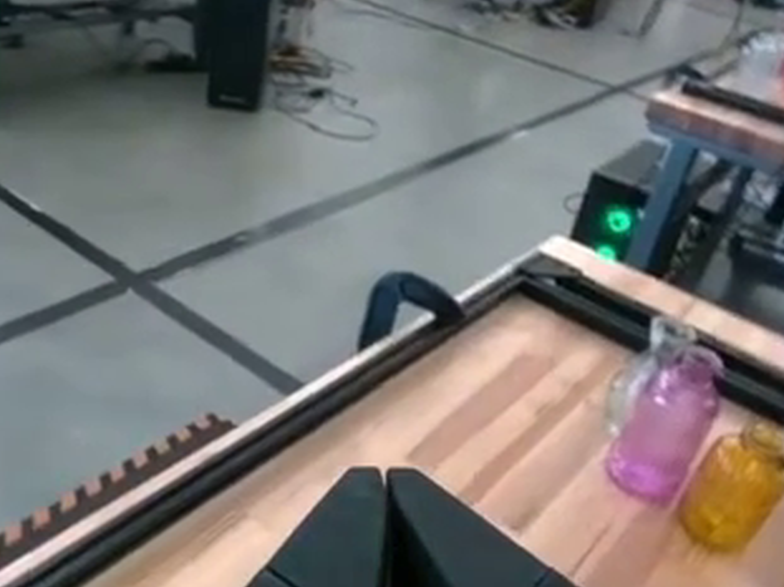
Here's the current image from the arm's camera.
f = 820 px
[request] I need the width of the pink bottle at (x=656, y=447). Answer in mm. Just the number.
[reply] 58
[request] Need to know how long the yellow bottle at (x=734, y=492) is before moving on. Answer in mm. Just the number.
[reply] 105
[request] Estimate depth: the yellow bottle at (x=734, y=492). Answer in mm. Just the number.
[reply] 619
